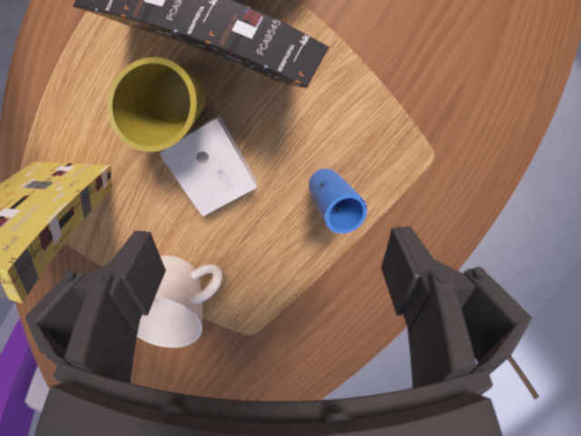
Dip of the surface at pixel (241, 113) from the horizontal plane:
0°
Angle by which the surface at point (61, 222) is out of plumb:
0°
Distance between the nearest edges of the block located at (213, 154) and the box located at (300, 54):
4.8 cm
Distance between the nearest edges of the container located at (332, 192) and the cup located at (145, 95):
11.9 cm
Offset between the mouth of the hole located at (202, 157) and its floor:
1.0 cm
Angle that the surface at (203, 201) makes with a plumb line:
90°
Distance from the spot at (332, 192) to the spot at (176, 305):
24.2 cm
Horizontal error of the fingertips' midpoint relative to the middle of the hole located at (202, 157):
4.2 cm
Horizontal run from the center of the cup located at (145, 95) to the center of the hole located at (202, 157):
5.8 cm
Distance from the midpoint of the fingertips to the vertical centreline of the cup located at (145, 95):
8.4 cm
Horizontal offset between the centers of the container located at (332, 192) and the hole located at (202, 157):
12.3 cm
